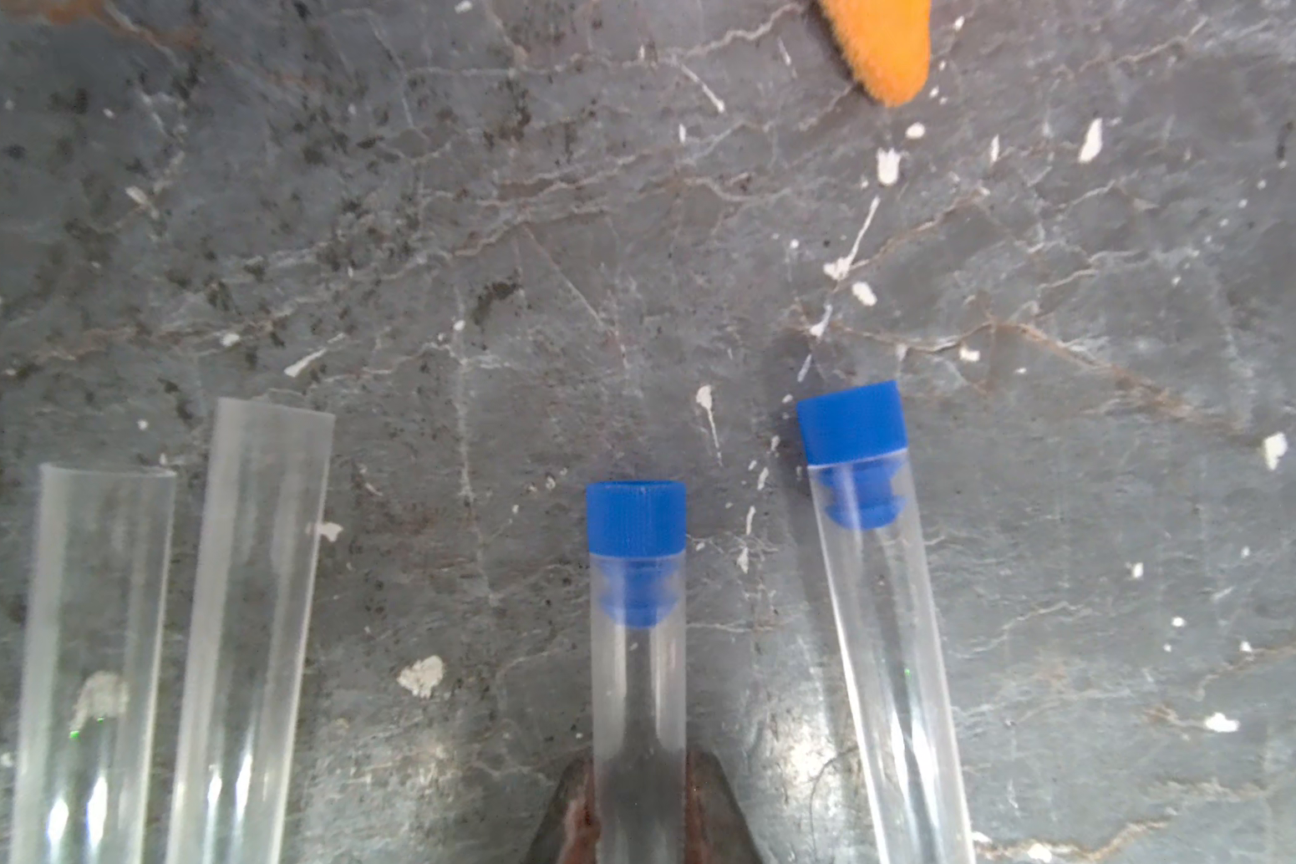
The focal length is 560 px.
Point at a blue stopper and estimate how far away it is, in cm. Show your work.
Location: (851, 423)
Edge pixels: (802, 436), (903, 414)
Span in pixels = √((903 - 802)² + (436 - 414)²) = 103 px
Real span ≈ 1.5 cm
Distance = focal length · real span / span in pixels = 560 · 1.5 / 103 = 8.2 cm
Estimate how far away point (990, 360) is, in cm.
9.9
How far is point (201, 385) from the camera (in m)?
0.09
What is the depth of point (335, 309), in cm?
9.3
